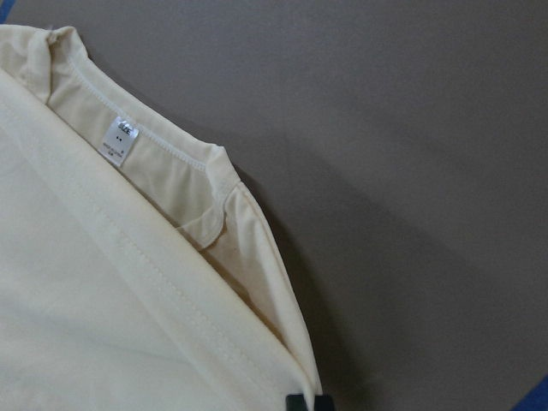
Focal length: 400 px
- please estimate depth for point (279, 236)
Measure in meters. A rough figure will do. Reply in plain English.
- Roughly 0.21 meters.
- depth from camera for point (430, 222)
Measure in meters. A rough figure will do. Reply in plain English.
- About 0.19 meters from the camera.
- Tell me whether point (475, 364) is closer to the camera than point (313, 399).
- No
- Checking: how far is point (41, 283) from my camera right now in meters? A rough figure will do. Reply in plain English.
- 0.25 meters or so.
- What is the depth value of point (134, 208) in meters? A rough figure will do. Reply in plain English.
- I'd estimate 0.22 meters.
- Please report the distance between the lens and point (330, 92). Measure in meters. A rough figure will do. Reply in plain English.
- Point (330, 92) sits about 0.21 meters away.
